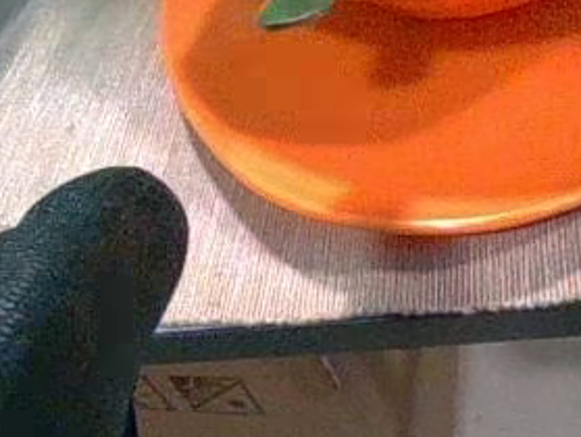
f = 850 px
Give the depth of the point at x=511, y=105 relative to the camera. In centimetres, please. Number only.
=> 20.6
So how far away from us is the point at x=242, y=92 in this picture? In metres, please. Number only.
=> 0.234
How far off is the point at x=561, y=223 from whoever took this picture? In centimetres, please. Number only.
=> 18.6
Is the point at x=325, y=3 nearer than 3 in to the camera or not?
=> no
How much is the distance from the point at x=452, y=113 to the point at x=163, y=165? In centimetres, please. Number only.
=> 8.2
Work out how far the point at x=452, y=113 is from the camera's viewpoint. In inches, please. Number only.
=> 8.3
